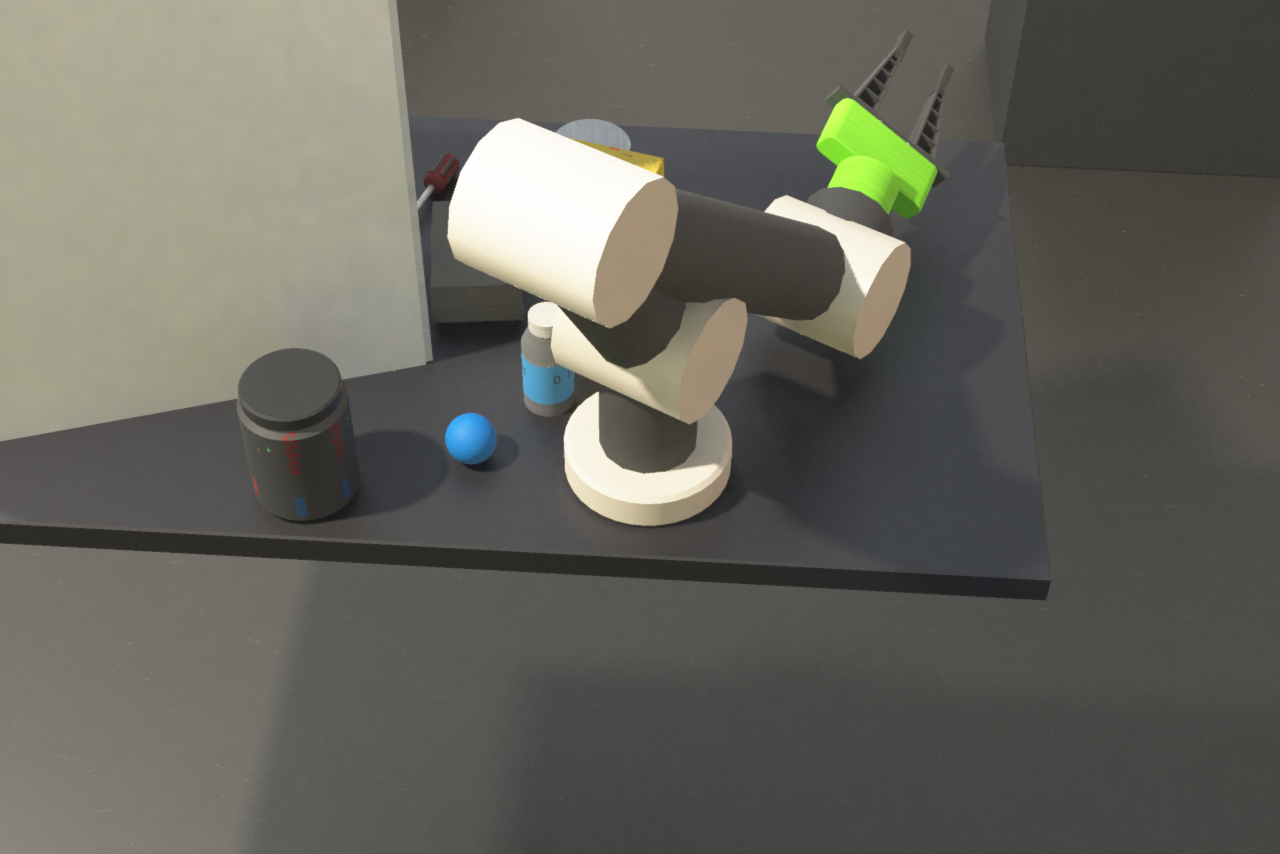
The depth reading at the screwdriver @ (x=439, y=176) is 1.82 m.
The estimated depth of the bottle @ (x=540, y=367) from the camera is 1.59 m.
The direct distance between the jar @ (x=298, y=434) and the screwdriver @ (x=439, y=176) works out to 0.43 m.
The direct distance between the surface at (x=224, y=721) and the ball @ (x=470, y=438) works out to 1.03 m.
